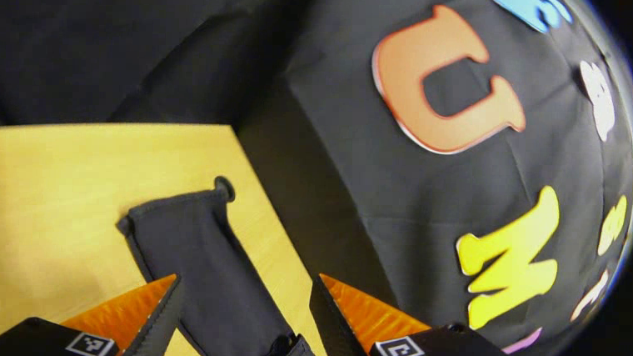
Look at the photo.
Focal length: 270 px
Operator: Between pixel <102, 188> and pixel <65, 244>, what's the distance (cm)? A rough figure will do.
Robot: Approximately 11 centimetres.
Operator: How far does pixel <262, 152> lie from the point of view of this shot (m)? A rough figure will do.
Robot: I'd estimate 0.60 metres.
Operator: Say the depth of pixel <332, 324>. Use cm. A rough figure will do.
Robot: Around 10 centimetres.
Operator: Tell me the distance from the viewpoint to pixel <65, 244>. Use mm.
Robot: Estimated at 209 millimetres.
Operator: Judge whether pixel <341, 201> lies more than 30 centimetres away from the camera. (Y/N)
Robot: Y.
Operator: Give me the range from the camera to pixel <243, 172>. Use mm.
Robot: It's about 605 millimetres away.
